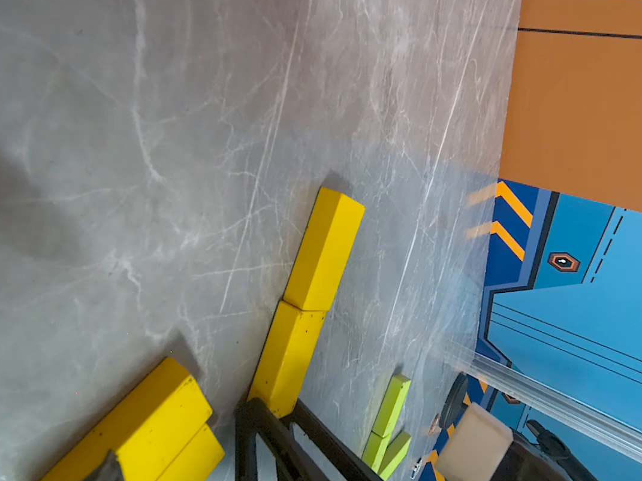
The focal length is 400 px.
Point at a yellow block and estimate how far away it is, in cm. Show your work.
Pixel: (332, 227)
Edges: (304, 310), (344, 195)
Span in pixels = sqrt((344 - 304)**2 + (310 - 195)**2) = 122 px
Actual span ~ 6.0 cm
Distance = focal length * actual span / span in pixels = 400 * 6.0 / 122 = 19.7 cm
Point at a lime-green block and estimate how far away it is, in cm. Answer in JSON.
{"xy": [400, 385], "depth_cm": 43.2}
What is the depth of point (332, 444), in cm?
22.4
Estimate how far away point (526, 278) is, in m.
0.700
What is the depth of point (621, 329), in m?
0.660
